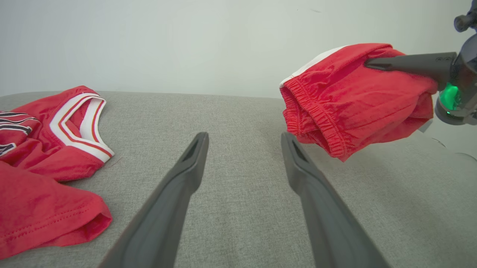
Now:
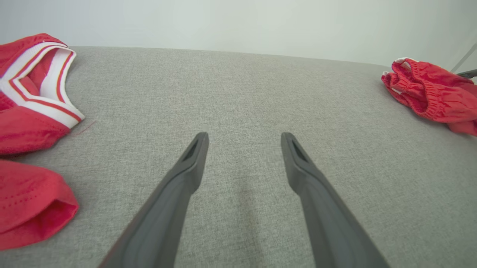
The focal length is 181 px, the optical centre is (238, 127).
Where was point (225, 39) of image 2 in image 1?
[225, 83]
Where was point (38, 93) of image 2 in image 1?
[80, 134]
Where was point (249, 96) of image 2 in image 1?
[239, 137]
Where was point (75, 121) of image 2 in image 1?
[108, 157]
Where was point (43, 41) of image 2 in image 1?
[82, 92]
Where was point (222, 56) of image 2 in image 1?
[220, 101]
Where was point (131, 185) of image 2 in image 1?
hidden
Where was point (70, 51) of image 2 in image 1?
[102, 100]
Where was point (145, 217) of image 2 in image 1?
on the gripper
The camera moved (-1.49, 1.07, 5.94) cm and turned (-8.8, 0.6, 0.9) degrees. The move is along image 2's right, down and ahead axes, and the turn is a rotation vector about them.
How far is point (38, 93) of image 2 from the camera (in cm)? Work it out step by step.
Match in image 1: (80, 134)
Lens distortion: too large to triangulate
Depth by eye: about 16.3 cm
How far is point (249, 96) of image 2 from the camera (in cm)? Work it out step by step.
Match in image 1: (239, 137)
Lens distortion: small
Corrected for the turn = (239, 137) rotated by (8.8, -0.6, -0.9) degrees = (237, 109)
Disparity in y = 109 - 96 = 13 px
Pixels from centre = 109 - 127 = -18 px
Depth = (focal length * move down - pixels from centre * move ahead) / disparity = (181 * 1.07 - (-18) * 5.94) / 13 = (193.67 - (-106.92)) / 13 = 300.59 / 13 = 23.1 cm
